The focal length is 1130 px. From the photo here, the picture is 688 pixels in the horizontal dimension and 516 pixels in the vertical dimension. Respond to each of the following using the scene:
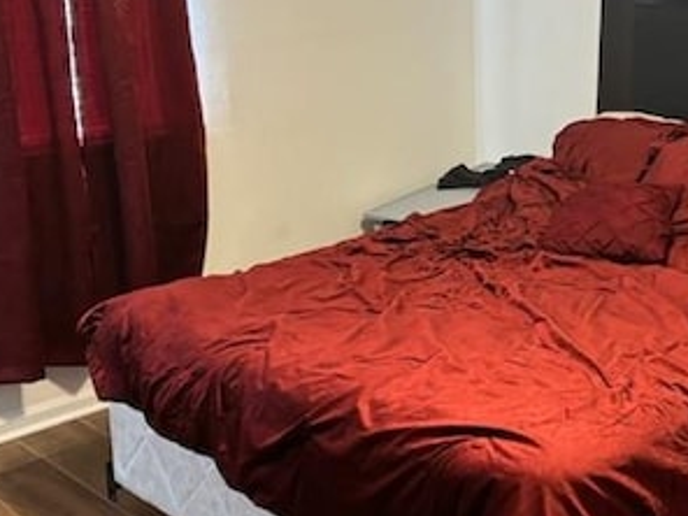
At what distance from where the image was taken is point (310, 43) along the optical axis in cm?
412

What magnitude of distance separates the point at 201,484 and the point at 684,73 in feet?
6.97

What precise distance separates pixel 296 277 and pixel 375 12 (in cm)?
162

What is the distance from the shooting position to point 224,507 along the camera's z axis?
2.68 metres

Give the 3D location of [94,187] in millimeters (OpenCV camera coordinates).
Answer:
(-771, -225, 3632)

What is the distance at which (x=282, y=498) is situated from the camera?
91.6 inches

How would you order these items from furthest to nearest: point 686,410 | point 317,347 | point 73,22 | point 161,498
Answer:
point 73,22
point 161,498
point 317,347
point 686,410

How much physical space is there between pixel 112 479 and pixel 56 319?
0.66m

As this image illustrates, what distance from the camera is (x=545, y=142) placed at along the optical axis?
174 inches

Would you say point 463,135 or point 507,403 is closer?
point 507,403

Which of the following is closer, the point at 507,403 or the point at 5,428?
the point at 507,403

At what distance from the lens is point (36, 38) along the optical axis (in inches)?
134

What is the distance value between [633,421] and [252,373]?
0.82 m

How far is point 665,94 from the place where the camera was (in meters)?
3.79

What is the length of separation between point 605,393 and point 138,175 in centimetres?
193

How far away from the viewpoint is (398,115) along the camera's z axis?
4430mm

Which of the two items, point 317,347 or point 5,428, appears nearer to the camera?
point 317,347

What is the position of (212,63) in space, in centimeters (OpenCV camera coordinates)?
(-44, -66, 389)

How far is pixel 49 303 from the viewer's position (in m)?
3.60

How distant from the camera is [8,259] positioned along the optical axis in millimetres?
3446

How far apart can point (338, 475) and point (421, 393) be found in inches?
8.6

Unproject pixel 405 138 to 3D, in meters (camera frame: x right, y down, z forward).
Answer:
(0.25, -0.48, 4.48)

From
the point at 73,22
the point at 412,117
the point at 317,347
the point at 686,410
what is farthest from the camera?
the point at 412,117
